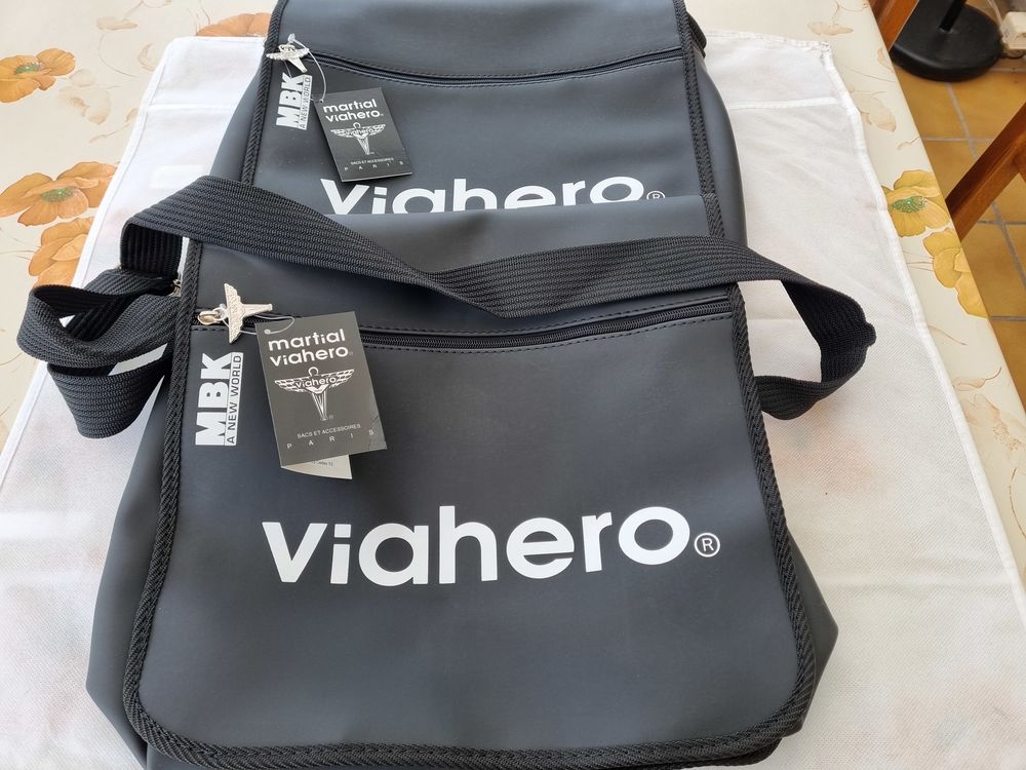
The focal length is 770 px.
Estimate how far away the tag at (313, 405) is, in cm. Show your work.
Edge pixels: (308, 317), (337, 478)
Physical span: about 9.3 cm
Span in pixels = sqrt((337 - 308)^2 + (478 - 317)^2) = 164 px
Depth = focal length * physical span / span in pixels = 770 * 9.3 / 164 = 43.7 cm
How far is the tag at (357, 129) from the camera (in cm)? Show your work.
Edge pixels: (345, 91), (377, 180)
Physical span: about 7.4 cm
Span in pixels = sqrt((377 - 345)^2 + (180 - 91)^2) = 95 px
Depth = focal length * physical span / span in pixels = 770 * 7.4 / 95 = 60.0 cm
